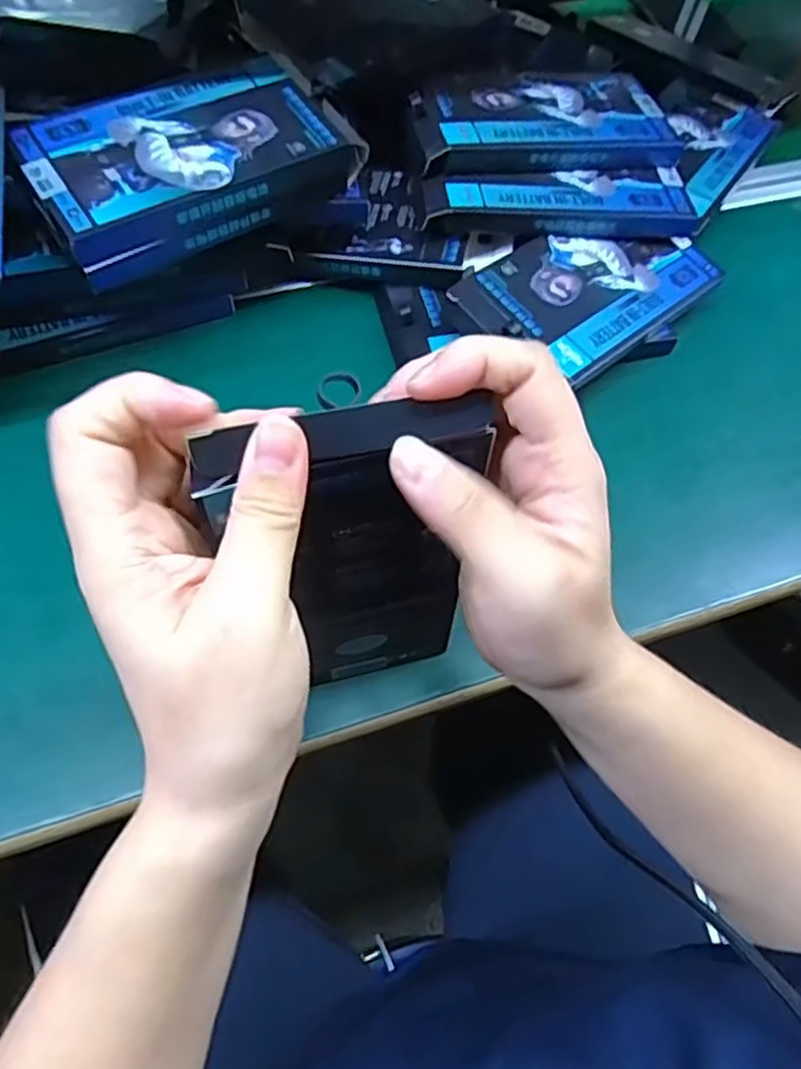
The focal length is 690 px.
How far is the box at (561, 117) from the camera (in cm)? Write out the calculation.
Endpoints: (408, 128), (665, 115)
Real span ~ 17.7 cm
Span in pixels = sqrt((665 - 408)**2 + (128 - 115)**2) = 257 px
Distance = focal length * real span / span in pixels = 690 * 17.7 / 257 = 47.5 cm
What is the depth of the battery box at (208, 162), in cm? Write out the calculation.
Endpoints: (45, 217), (339, 113)
Real span ~ 17.9 cm
Span in pixels = sqrt((339 - 45)**2 + (217 - 113)**2) = 312 px
Distance = focal length * real span / span in pixels = 690 * 17.9 / 312 = 39.6 cm
